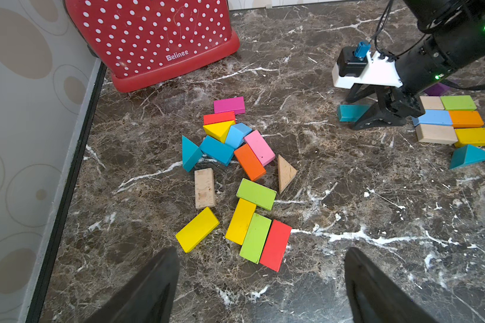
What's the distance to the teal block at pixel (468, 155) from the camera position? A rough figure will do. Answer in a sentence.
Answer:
The teal block at pixel (468, 155) sits about 323 mm away.
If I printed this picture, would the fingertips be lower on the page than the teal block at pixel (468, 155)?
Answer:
Yes.
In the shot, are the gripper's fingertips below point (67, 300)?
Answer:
No.
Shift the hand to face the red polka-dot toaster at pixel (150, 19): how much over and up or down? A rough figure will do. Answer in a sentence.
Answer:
Translate 180 mm to the left and 117 mm up.
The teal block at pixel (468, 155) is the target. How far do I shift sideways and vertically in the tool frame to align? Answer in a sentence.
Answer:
The sideways and vertical offset from the gripper's axis to the teal block at pixel (468, 155) is 345 mm to the right and 71 mm down.
